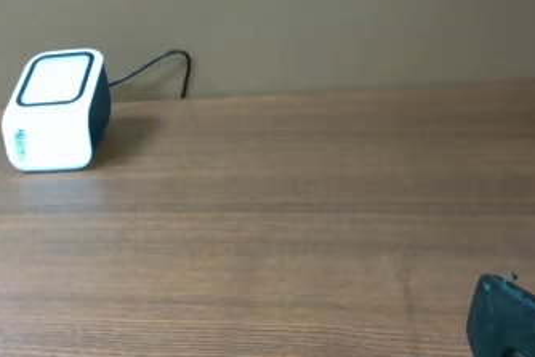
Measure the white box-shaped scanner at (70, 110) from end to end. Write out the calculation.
True span ≈ 10.4 cm
Opposite edges: (5, 110), (109, 110)
Span in pixels = 109 − 5 = 104 px
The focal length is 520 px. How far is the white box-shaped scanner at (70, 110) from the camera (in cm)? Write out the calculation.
Depth = focal length × true span / span in pixels = 520 × 10.4 / 104 = 52.0 cm
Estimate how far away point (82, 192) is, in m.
0.473
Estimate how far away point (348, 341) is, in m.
0.300
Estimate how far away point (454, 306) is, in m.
0.313
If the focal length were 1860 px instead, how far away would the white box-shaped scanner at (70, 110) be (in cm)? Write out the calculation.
Depth = focal length × true span / span in pixels = 1860 × 10.4 / 104 = 186.0 cm
